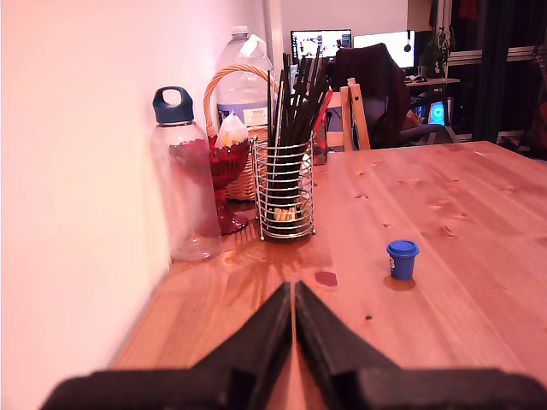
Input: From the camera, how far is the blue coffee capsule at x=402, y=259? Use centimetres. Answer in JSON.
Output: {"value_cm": 48.9}
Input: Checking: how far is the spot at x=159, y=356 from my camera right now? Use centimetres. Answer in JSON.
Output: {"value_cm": 37.6}
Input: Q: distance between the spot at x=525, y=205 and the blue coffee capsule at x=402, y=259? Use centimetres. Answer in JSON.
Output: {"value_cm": 43.8}
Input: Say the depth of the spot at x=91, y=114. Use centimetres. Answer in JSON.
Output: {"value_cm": 40.9}
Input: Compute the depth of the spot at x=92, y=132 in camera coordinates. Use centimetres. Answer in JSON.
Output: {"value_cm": 41.0}
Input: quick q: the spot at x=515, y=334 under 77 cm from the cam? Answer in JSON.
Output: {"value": true}
